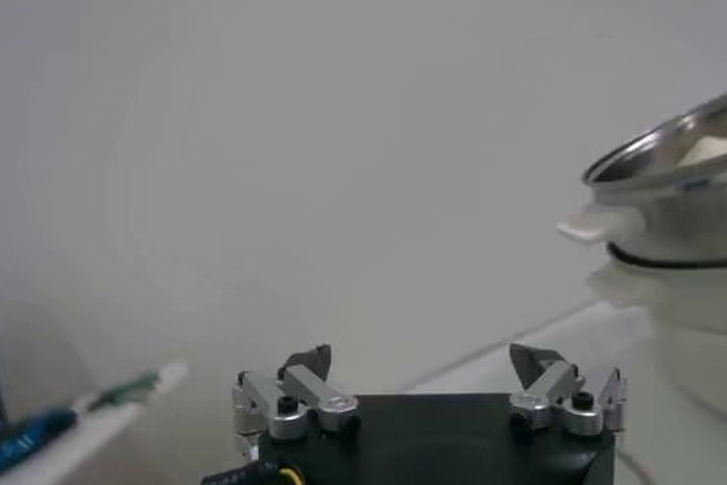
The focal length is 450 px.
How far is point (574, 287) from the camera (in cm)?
68.1
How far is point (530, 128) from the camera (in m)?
0.64
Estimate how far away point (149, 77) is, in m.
0.64
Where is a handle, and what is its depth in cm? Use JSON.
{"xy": [603, 224], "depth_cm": 35.1}
